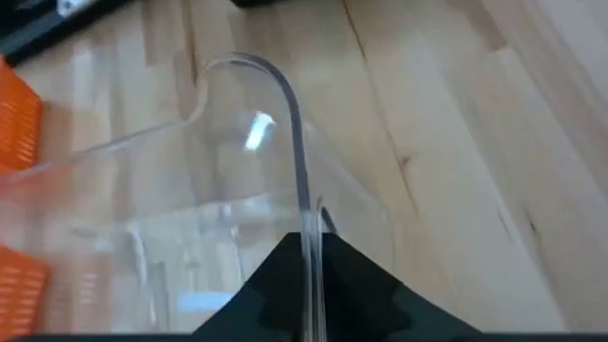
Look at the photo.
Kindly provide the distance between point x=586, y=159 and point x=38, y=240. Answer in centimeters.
40.3 centimeters
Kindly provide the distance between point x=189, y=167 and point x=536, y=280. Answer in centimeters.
23.6 centimeters
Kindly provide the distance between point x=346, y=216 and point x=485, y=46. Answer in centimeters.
14.0 centimeters
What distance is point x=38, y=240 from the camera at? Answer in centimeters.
33.3 centimeters
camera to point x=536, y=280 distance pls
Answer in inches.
8.4 inches
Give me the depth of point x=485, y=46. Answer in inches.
10.5 inches
